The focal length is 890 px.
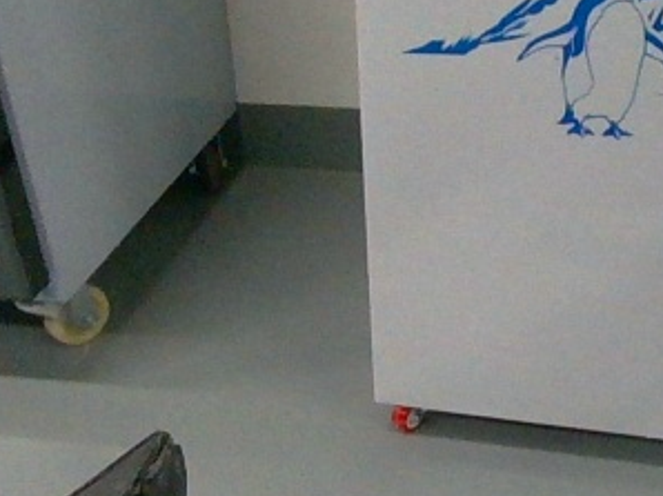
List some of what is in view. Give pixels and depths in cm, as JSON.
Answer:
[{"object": "pale caster", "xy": [78, 319], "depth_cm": 99.8}]

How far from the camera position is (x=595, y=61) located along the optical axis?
579mm

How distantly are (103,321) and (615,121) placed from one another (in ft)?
2.12

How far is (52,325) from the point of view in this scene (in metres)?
0.99

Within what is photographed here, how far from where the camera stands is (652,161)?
0.60 m

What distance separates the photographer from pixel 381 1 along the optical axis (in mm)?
606

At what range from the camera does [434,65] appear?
61.7 centimetres

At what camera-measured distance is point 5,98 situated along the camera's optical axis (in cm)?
78.8

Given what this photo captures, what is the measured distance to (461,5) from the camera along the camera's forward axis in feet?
1.94

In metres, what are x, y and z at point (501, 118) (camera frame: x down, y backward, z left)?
(-0.091, -0.620, -0.120)

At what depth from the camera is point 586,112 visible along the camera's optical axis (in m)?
0.60

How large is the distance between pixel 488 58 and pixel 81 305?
574 millimetres

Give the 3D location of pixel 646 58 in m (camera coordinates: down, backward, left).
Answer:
(-0.125, -0.567, -0.207)
